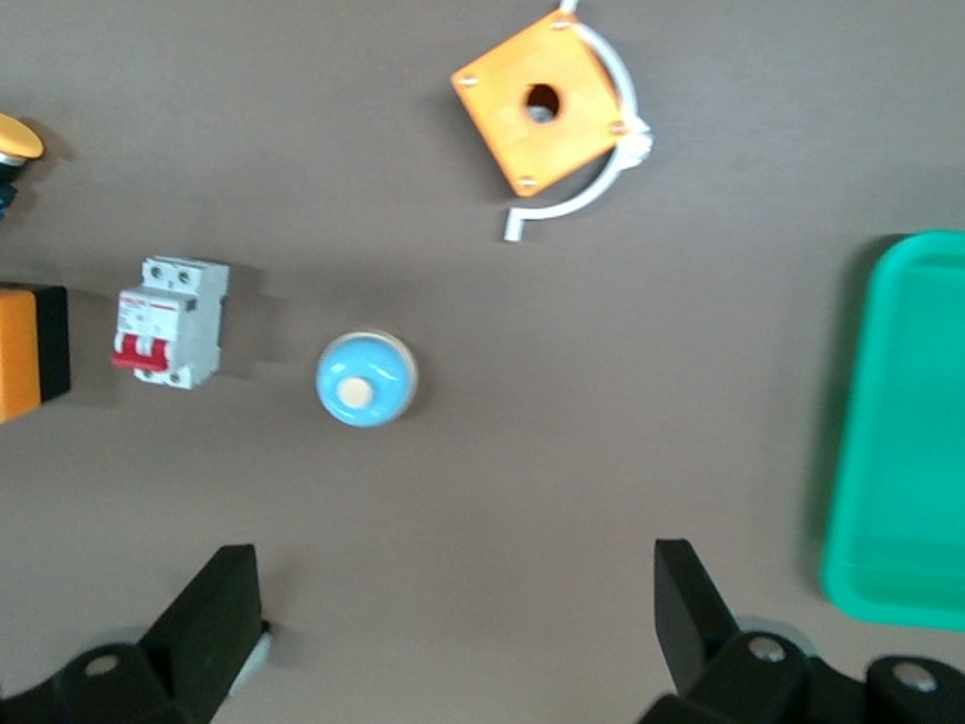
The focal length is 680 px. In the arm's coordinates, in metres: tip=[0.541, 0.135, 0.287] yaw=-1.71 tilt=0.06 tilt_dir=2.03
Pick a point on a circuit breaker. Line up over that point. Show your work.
Circuit breaker: pixel (171, 315)
Going straight down, the gripper lands at: (503, 332)
Error right in the image ~ -0.190 m
Error up in the image ~ 0.024 m
Image right, in the arm's axes = (cos(yaw), sin(yaw)) = (cos(-1.71), sin(-1.71)) = (-0.139, -0.990)
Image up, in the arm's axes = (-sin(yaw), cos(yaw)) = (0.990, -0.139)
Move = error right * image right + error up * image up = -0.190 * (-0.139, -0.990) + 0.024 * (0.990, -0.139) = (0.050, 0.185) m
Goal = tip + move = (0.541, 0.135) + (0.050, 0.185) = (0.591, 0.320) m
Length of the move = sqrt(0.050**2 + 0.185**2) = 0.192 m
Lined up before the move (within 0.02 m)? 0.192 >= 0.02, so no
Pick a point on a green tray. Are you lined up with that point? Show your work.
Green tray: pixel (939, 542)
Going straight down, the gripper lands at: (503, 332)
Error right in the image ~ 0.303 m
Error up in the image ~ -0.152 m
Image right, in the arm's axes = (cos(yaw), sin(yaw)) = (cos(-1.71), sin(-1.71)) = (-0.139, -0.990)
Image up, in the arm's axes = (-sin(yaw), cos(yaw)) = (0.990, -0.139)
Move = error right * image right + error up * image up = 0.303 * (-0.139, -0.990) + (-0.152) * (0.990, -0.139) = (-0.193, -0.279) m
Goal = tip + move = (0.541, 0.135) + (-0.193, -0.279) = (0.348, -0.144) m
Length of the move = sqrt((-0.193)**2 + (-0.279)**2) = 0.339 m
Lined up (within 0.02 m)? 0.339 >= 0.02, so no
